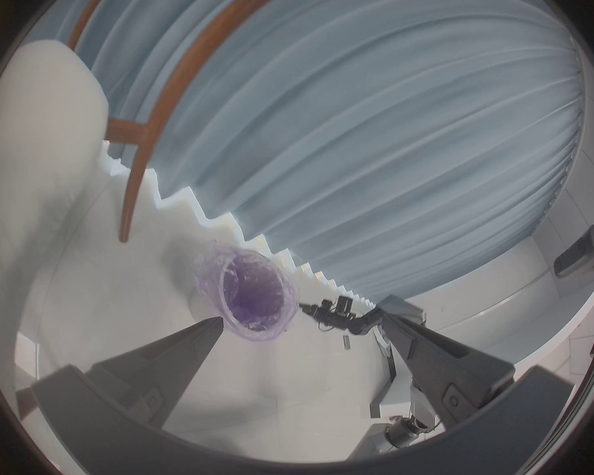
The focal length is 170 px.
Q1. From where the camera is, is the spot at (287, 129) the more distant one compared to the spot at (377, 366)?
Options: Yes | No
A1. No

Q2. From where the camera is, is the spot at (385, 262) the more distant one compared to the spot at (180, 289)?
Options: Yes | No
A2. Yes

Q3. From where the camera is, is the spot at (354, 368) the more distant one compared to the spot at (196, 187)?
Options: No | Yes
A3. Yes

Q4. What is the direct line distance between the spot at (314, 355) and the spot at (385, 262)?
Options: 78.2 cm | 37.2 cm | 164.5 cm
A4. 78.2 cm

Q5. Looking at this photo, what's the depth of the spot at (314, 355)?
Options: 38.9 cm | 84.4 cm
A5. 84.4 cm

Q6. Find the distance between the spot at (180, 289) and the spot at (287, 129).
Options: 108.0 cm | 60.0 cm | 194.4 cm | 33.3 cm
A6. 60.0 cm

